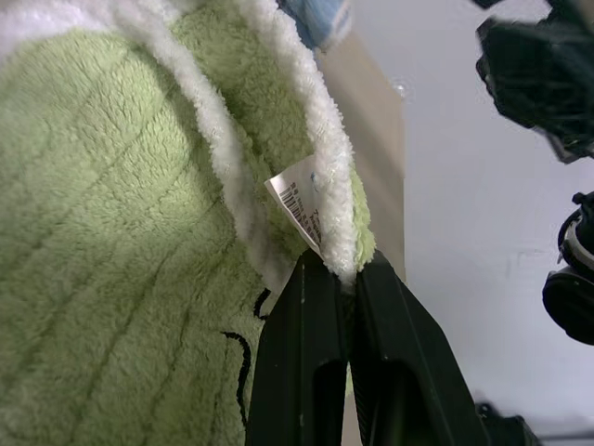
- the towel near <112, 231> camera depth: 8.9cm
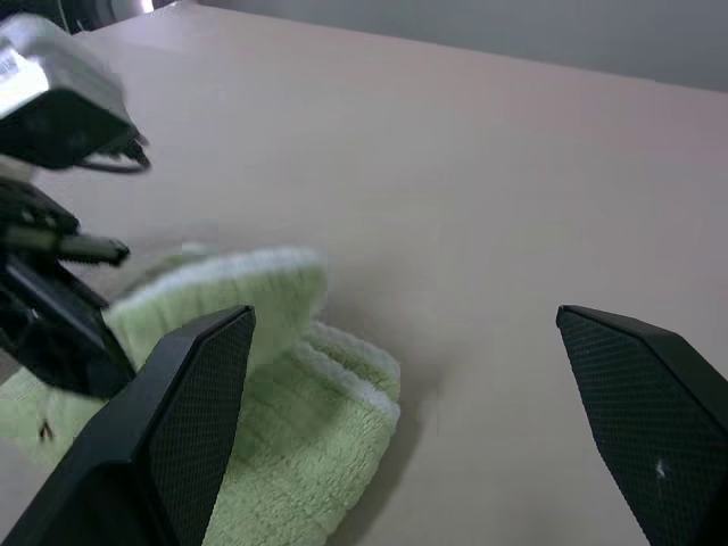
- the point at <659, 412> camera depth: 6.9cm
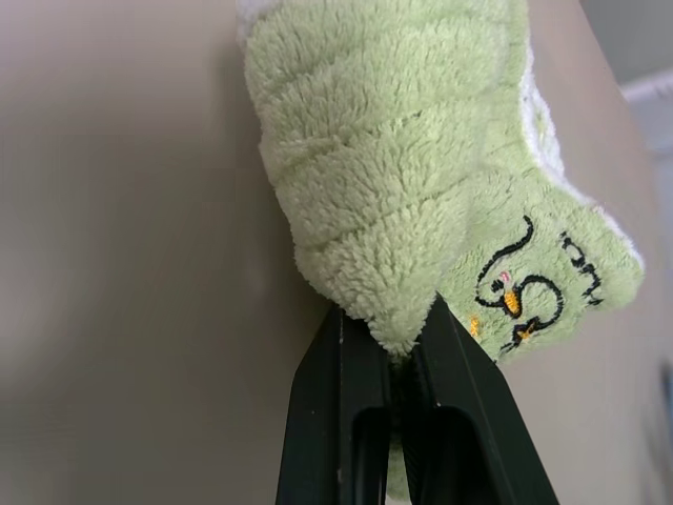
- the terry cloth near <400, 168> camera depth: 6.4cm
